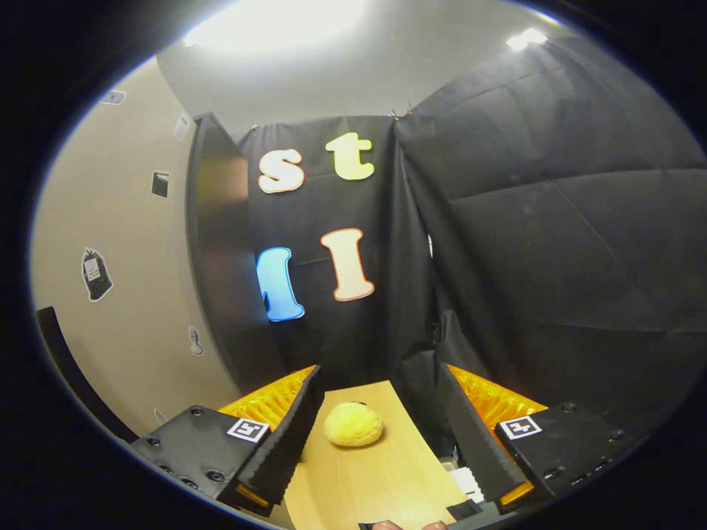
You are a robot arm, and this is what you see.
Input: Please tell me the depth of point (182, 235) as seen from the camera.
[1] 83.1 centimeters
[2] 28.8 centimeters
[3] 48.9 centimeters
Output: [2]
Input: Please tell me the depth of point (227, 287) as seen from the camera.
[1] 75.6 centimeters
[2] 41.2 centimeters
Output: [2]
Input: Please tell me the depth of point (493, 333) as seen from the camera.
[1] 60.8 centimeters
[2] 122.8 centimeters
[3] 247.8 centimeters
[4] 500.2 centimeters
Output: [1]
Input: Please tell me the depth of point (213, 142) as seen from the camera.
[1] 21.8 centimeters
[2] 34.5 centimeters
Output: [2]
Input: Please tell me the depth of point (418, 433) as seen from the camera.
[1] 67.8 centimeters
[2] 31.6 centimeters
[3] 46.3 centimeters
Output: [3]
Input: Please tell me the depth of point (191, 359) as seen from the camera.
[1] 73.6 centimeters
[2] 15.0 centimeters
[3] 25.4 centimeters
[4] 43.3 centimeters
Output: [3]
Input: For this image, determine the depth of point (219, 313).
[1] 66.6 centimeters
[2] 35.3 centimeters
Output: [2]
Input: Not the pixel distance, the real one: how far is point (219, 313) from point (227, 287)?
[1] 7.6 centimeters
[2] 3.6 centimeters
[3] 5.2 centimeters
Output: [1]
